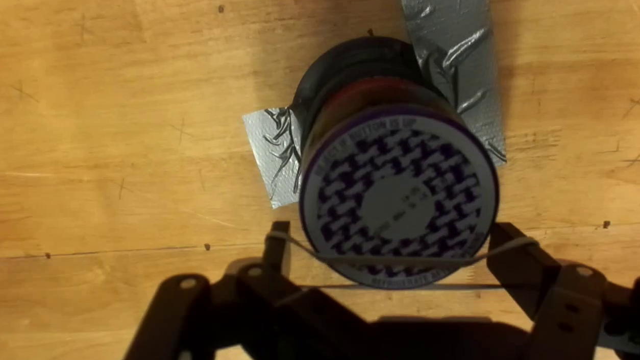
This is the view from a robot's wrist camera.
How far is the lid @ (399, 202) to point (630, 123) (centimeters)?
21.2cm
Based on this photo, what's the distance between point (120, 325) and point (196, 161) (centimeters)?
18.1cm
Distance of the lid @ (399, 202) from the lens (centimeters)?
13.3cm
